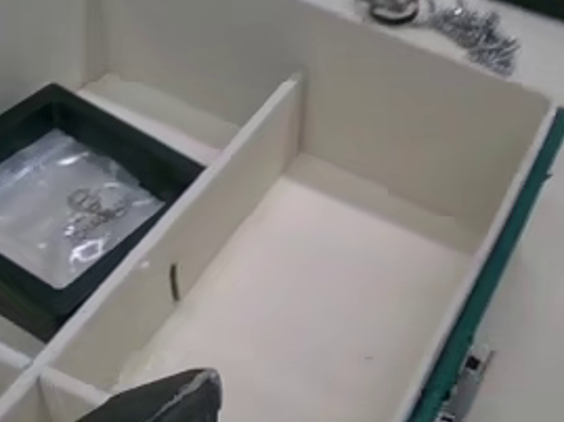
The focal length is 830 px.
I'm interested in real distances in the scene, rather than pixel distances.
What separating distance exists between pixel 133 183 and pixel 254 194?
0.038 meters

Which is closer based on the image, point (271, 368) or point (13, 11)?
point (271, 368)

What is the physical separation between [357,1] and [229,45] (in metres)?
0.127

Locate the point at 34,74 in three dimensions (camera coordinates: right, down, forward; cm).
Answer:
(-7.9, -4.3, 28.8)

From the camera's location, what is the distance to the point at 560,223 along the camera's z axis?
11.51 inches

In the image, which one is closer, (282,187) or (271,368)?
(271,368)

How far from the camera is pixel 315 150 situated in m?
0.285

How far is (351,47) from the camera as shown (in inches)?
10.13

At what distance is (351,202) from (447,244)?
3.6 centimetres

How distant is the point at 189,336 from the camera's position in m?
0.245

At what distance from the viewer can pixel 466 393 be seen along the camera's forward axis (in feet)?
0.575

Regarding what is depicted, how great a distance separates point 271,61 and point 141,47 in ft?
0.165

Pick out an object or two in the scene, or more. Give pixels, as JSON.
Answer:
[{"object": "chain", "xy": [441, 15]}]

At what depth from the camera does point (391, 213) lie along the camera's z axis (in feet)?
0.916

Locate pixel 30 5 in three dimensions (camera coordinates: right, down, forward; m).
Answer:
(-0.077, -0.063, 0.278)

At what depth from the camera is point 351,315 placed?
0.833ft

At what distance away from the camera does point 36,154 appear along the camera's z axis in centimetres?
27.5
